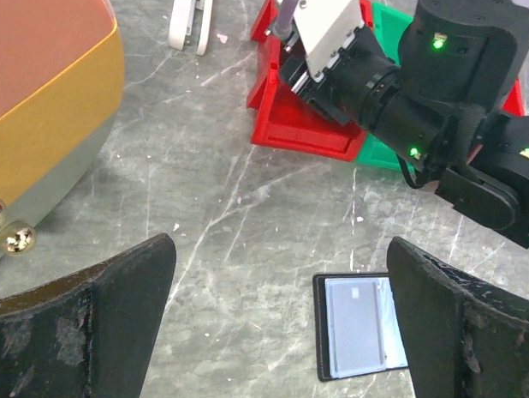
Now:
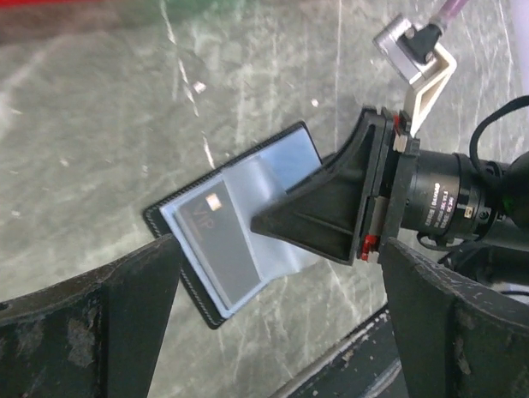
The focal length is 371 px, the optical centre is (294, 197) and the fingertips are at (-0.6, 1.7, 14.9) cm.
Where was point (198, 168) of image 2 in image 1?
[342, 265]
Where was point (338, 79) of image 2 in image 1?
[454, 249]
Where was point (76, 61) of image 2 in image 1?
[303, 182]
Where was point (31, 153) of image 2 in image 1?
[264, 218]
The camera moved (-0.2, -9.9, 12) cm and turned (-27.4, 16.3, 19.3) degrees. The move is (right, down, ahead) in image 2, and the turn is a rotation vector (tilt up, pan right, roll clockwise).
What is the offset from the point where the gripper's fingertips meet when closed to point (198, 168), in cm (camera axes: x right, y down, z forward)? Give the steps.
Same point in image 1: (342, 265)
Lens distortion: small
With the camera's turn undone = (342, 265) rotated by (27.4, -16.3, -19.3) degrees = (225, 84)
Shift in y = 84 - 168 = -84 px
Pixels from centre = 84 - 197 = -113 px
Depth = (focal length * move down - pixels from centre * move ahead) / shift = (371 * (-9.9) - (-113) * 12) / (-84) = (-3672.9 - (-1356)) / (-84) = -2316.9 / (-84) = 27.6 cm
Right of the camera = (x - centre x) * depth / focal length = (198 - 294) * 27.6 / 371 = -7.1 cm
Down from the camera = (y - centre y) * depth / focal length = (168 - 197) * 27.6 / 371 = -2.2 cm
Offset = (right, down, depth) - fingertips = (-7.1, -2.2, 27.6) - (-0.6, 1.7, 14.9) = (-6.5, -3.9, 12.7) cm
Between the fingers? no
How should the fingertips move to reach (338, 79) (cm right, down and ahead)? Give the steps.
Same point in image 1: (454, 249)
Lens distortion: small
With the camera's turn undone = (454, 249) rotated by (27.4, -16.3, -19.3) degrees = (325, 32)
Shift in y = 32 - 79 = -47 px
Pixels from centre = 32 - 197 = -165 px
Depth = (focal length * move down - pixels from centre * move ahead) / shift = (371 * (-9.9) - (-165) * 12) / (-47) = (-3672.9 - (-1980)) / (-47) = -1692.9 / (-47) = 36.0 cm
Right of the camera = (x - centre x) * depth / focal length = (338 - 294) * 36.0 / 371 = 4.3 cm
Down from the camera = (y - centre y) * depth / focal length = (79 - 197) * 36.0 / 371 = -11.5 cm
Offset = (right, down, depth) - fingertips = (4.3, -11.5, 36.0) - (-0.6, 1.7, 14.9) = (4.9, -13.2, 21.1) cm
Between the fingers? no
